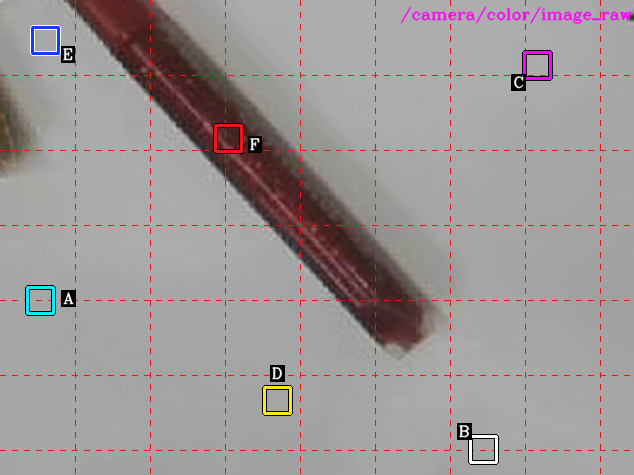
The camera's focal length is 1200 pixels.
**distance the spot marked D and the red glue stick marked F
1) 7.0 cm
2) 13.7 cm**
1

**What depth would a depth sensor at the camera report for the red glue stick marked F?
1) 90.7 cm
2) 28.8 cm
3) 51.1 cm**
2

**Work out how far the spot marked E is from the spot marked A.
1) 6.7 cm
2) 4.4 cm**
1

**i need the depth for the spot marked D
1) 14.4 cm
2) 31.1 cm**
2

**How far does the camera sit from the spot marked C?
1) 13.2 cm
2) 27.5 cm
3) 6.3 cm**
2

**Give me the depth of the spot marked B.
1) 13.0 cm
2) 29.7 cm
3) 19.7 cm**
2

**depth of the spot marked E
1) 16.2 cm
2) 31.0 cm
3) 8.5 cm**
2

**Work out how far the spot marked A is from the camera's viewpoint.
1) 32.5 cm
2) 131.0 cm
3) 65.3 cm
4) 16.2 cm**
1

